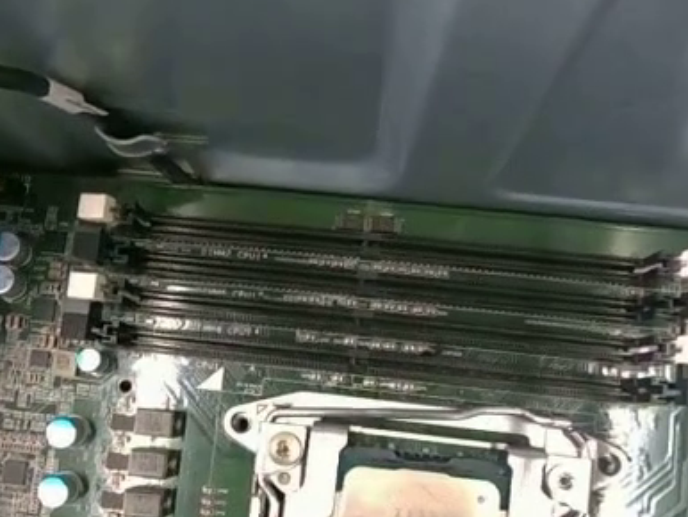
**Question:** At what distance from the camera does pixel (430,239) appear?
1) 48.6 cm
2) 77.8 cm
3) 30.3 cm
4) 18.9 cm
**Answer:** 4) 18.9 cm

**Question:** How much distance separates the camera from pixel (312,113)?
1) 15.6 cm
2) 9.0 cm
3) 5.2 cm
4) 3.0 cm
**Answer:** 1) 15.6 cm

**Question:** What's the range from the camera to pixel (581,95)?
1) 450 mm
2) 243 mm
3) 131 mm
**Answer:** 3) 131 mm

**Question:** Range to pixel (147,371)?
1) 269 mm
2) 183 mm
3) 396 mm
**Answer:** 2) 183 mm

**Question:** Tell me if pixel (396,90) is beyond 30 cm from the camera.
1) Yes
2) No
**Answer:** 2) No

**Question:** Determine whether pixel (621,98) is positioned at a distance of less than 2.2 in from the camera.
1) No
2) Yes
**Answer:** 1) No

